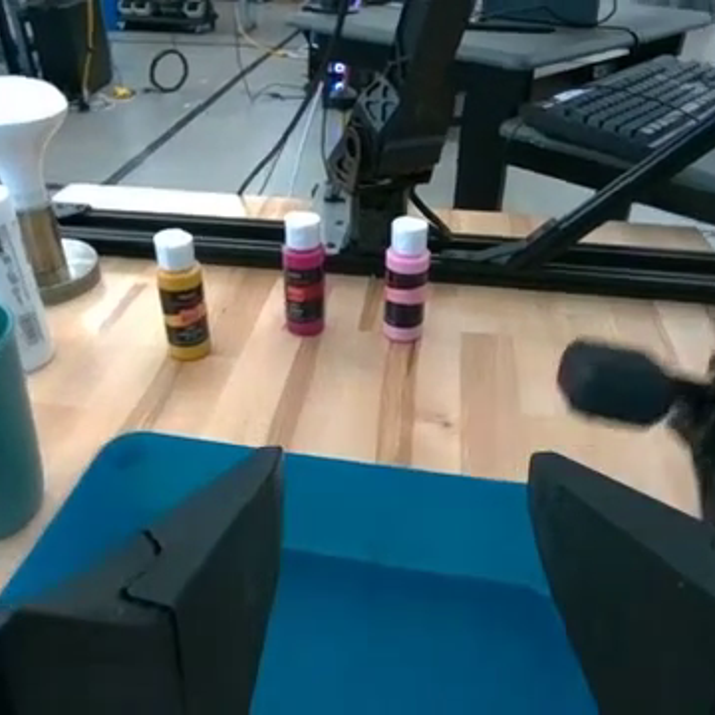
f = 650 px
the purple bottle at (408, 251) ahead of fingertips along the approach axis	392 millimeters
